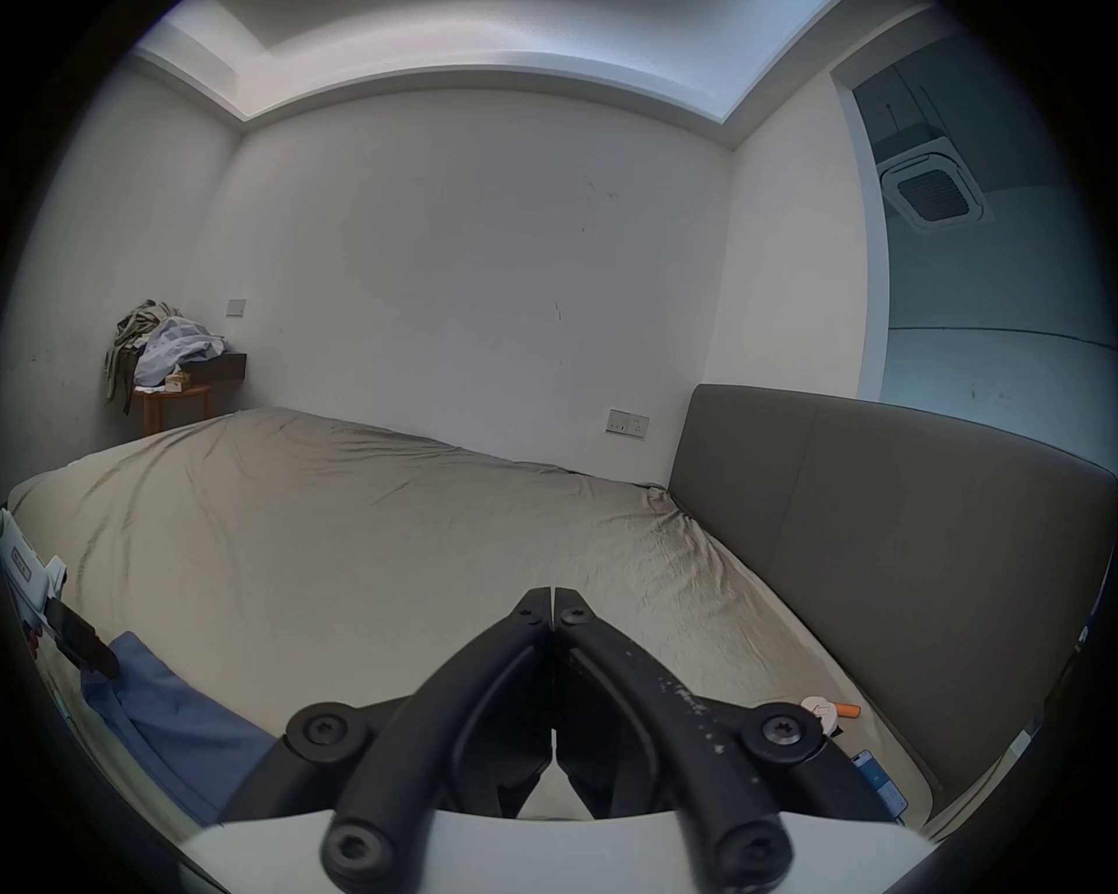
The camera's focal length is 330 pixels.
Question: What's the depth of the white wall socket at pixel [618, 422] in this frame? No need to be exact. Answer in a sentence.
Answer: Looking through the camera, the white wall socket at pixel [618, 422] is about 139 cm away.

